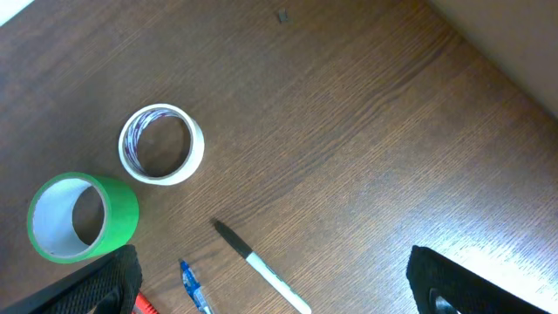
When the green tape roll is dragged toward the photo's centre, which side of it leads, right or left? right
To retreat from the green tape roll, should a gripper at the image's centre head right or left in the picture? right
